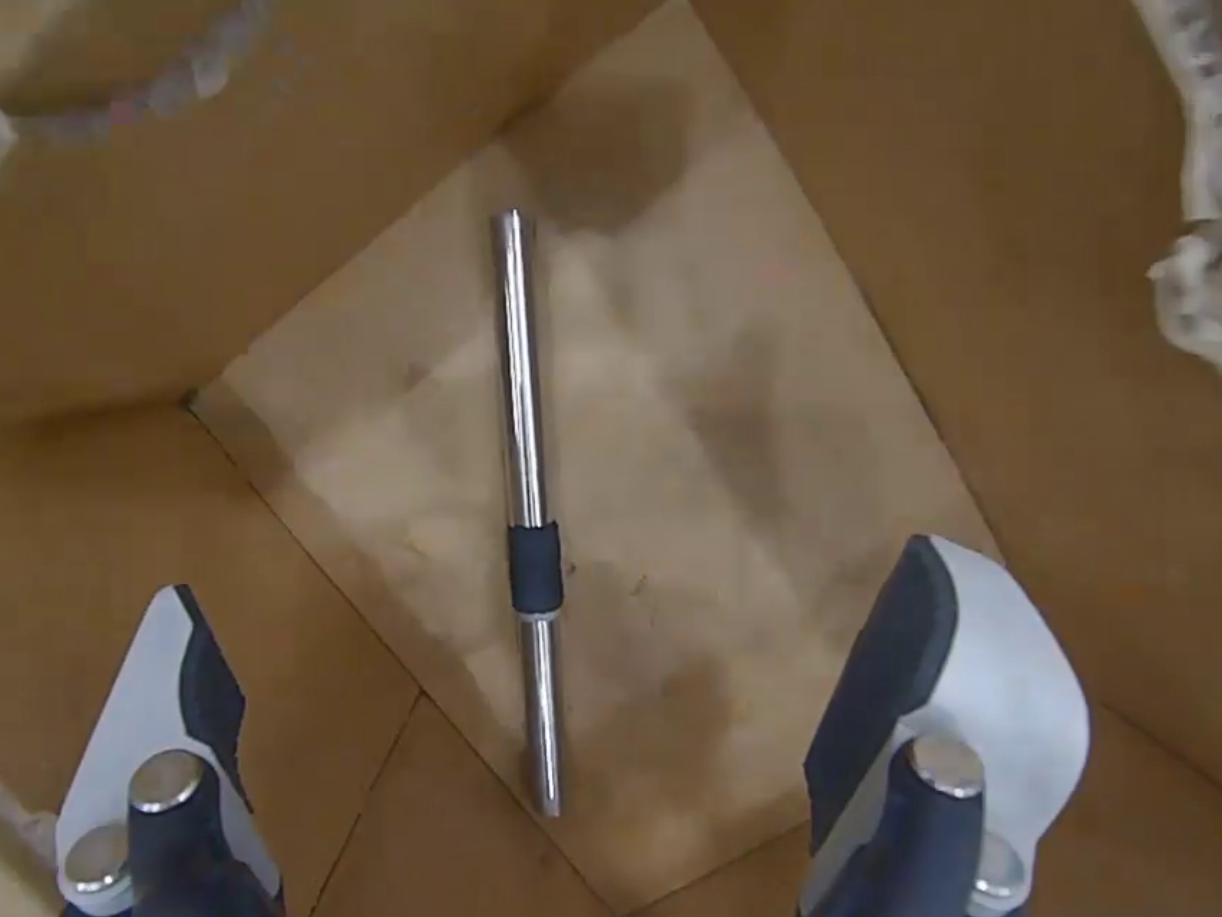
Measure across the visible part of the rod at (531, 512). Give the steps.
Physical size: about 23.3 cm
Opposite edges: (514, 209), (550, 818)
Size in pixels = sqrt((550 - 514)^2 + (818 - 209)^2) = 610 px
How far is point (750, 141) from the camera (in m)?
0.225
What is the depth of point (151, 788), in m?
0.083
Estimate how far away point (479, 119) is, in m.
0.205
